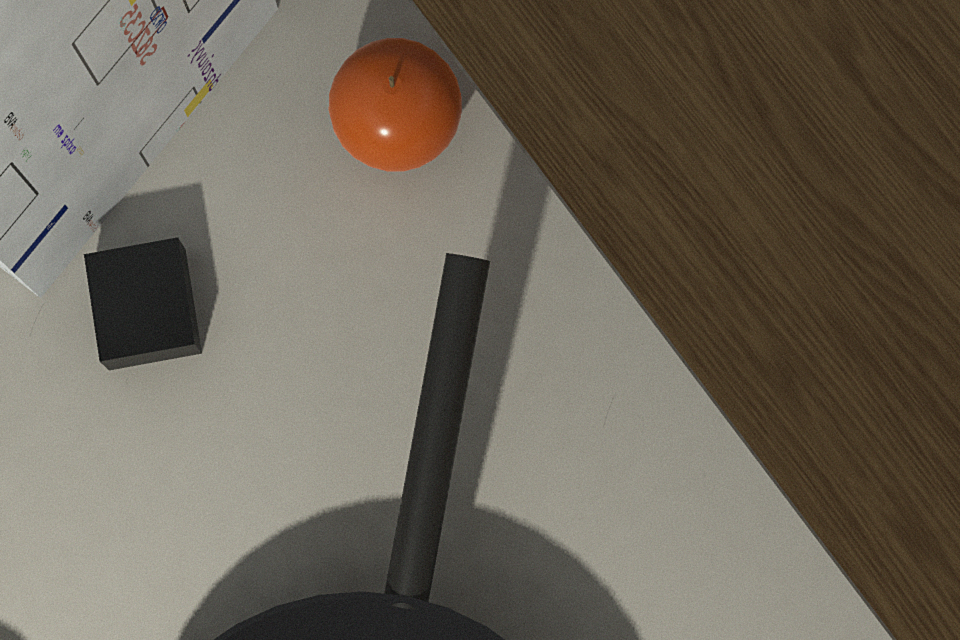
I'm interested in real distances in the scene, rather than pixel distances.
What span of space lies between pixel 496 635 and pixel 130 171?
30.5cm

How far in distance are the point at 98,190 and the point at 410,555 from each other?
0.244 meters

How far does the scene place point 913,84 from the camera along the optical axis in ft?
6.059

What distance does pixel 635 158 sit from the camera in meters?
1.833

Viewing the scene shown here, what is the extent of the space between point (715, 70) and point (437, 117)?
0.936 meters

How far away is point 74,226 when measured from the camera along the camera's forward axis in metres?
0.970

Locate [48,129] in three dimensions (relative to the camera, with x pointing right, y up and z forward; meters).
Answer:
(-0.195, 0.086, 0.863)

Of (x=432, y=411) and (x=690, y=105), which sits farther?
(x=690, y=105)

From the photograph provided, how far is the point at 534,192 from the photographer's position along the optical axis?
100.6 cm

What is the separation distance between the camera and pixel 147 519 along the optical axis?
97.2 centimetres

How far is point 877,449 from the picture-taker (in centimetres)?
177.4

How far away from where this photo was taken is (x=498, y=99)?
1.846m

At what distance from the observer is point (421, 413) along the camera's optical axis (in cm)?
92.5

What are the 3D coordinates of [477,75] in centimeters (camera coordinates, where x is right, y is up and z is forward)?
(-0.2, 23.7, 185.1)

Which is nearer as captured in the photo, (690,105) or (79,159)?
(79,159)

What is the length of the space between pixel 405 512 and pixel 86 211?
22.6 centimetres

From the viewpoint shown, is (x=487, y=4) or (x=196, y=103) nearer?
(x=196, y=103)
